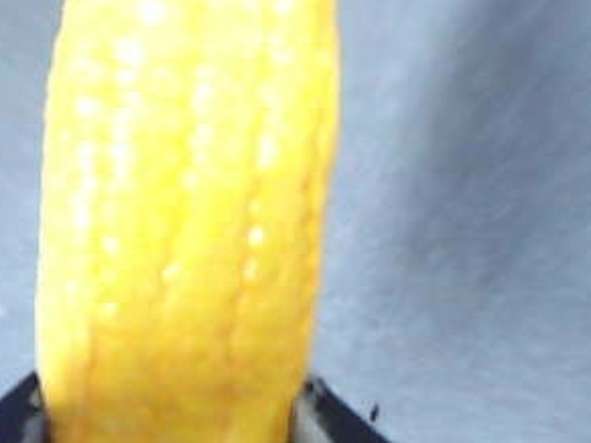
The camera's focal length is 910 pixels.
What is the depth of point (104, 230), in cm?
11.1
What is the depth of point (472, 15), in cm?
29.0
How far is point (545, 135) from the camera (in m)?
0.285
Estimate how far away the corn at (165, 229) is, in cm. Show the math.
Actual size: about 3.6 cm
Edge pixels: (39, 222), (320, 238)
Size in the image = sqrt((320 - 39)^2 + (238 - 222)^2) = 281 px
Depth = focal length * actual size / size in the image = 910 * 3.6 / 281 = 11.7 cm
